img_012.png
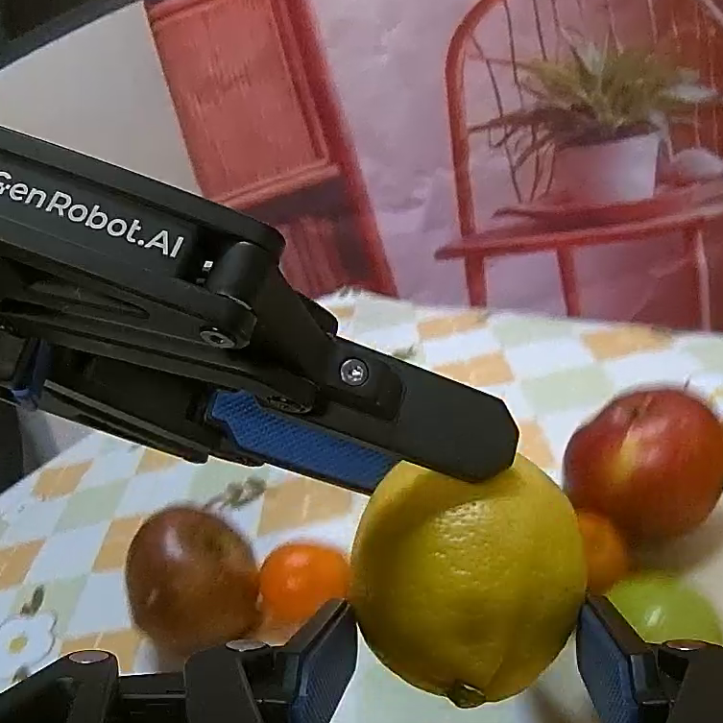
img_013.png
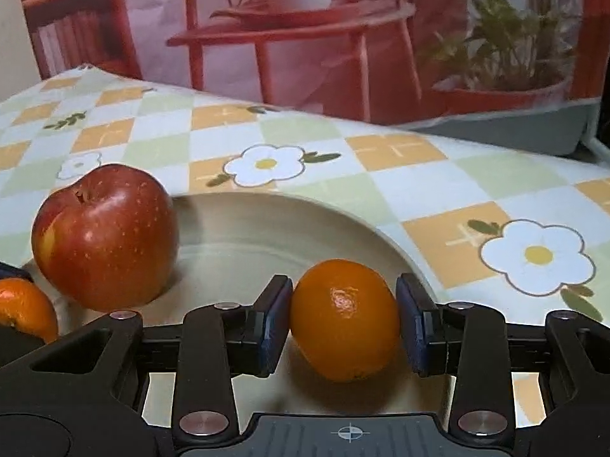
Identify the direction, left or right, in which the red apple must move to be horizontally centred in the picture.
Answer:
Right
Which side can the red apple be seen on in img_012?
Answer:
Right
